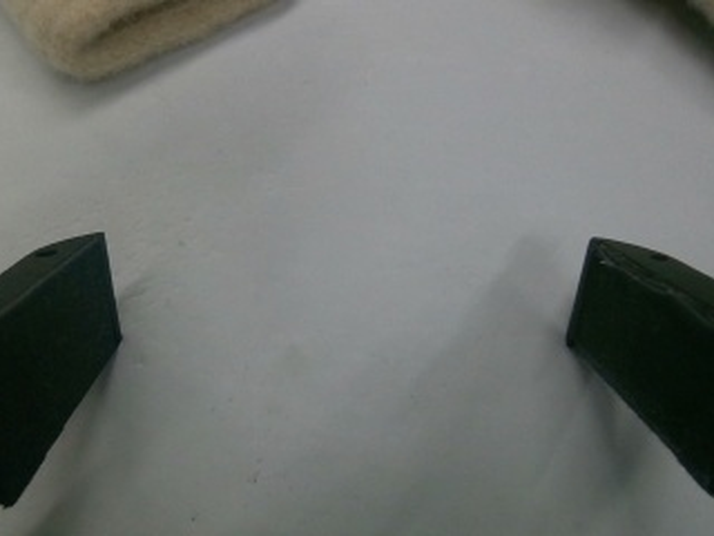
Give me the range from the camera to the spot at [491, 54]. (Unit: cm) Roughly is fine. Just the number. 14
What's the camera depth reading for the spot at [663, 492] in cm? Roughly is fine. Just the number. 9
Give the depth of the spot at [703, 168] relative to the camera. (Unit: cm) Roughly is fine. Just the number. 13
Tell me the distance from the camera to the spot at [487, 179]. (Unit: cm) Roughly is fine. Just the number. 12
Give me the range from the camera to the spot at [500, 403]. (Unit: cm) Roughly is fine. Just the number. 10
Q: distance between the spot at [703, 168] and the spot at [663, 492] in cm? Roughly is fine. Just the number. 8
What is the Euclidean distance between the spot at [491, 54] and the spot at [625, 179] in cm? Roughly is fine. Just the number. 5
